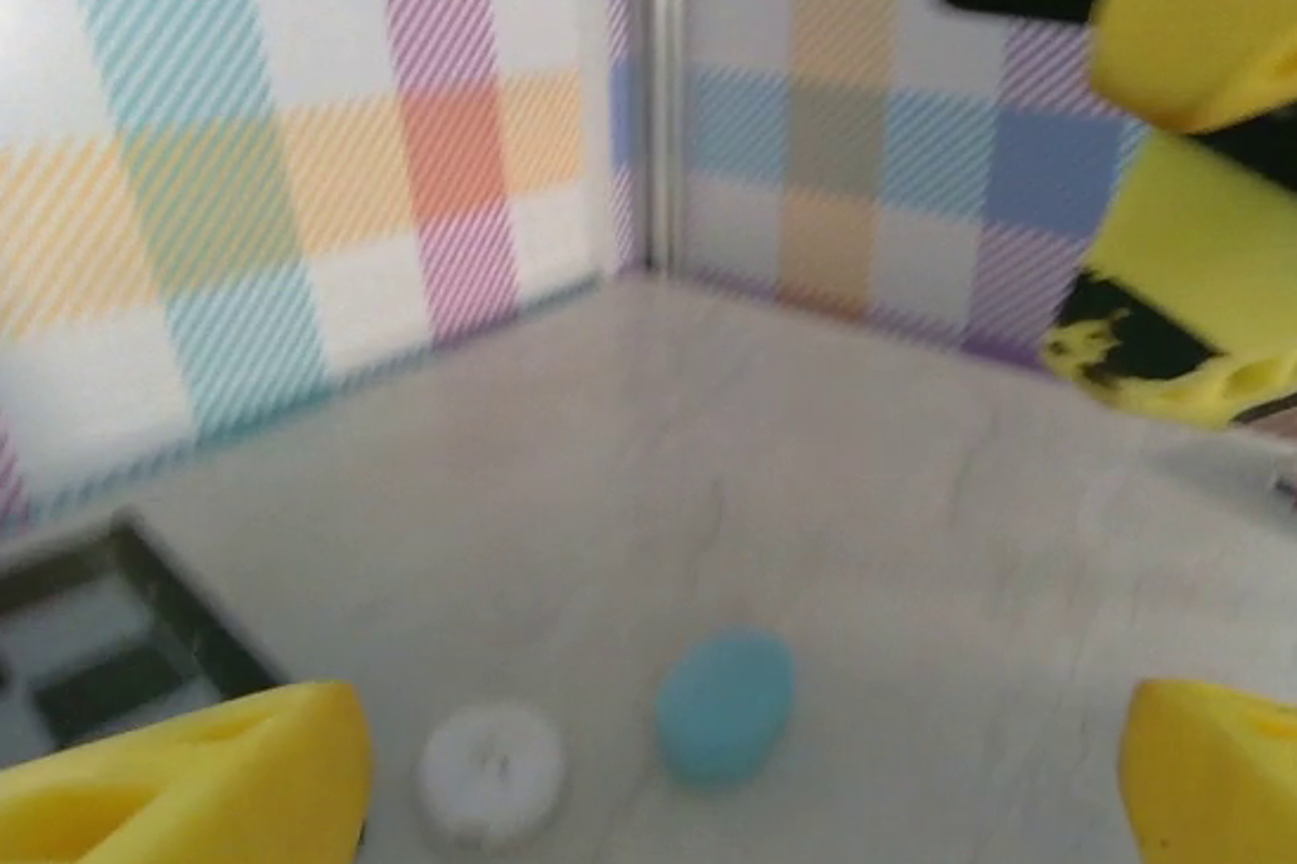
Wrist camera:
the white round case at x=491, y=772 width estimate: 47 millimeters.
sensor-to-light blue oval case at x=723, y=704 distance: 324 millimeters.
